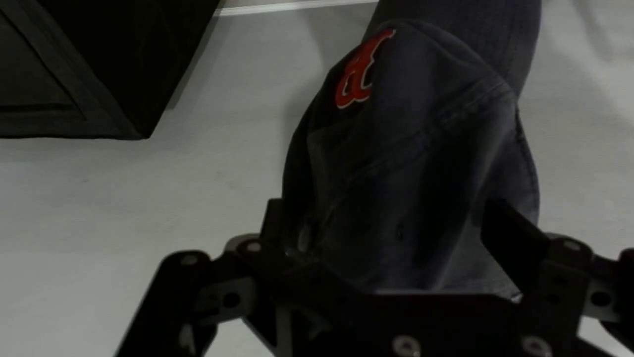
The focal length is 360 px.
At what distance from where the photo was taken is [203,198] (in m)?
0.768

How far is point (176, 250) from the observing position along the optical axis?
0.710 m

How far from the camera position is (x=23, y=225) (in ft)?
2.597

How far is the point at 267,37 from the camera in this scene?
1049mm

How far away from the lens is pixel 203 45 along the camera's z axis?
106.6 centimetres

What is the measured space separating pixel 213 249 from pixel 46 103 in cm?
41.3

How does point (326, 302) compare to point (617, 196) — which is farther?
point (617, 196)

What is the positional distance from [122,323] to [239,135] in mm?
446

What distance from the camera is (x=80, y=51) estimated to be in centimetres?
56.2

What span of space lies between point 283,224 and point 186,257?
0.040 m

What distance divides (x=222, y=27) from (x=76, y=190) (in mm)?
621

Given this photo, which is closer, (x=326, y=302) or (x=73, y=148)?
(x=326, y=302)

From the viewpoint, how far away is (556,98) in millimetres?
759

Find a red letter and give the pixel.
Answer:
(357, 72)

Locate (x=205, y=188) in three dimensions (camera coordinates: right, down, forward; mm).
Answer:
(-244, 20, 780)

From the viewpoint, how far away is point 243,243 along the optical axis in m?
0.116

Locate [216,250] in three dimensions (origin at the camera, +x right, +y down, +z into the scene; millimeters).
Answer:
(-198, 137, 697)

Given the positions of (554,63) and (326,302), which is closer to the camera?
(326,302)
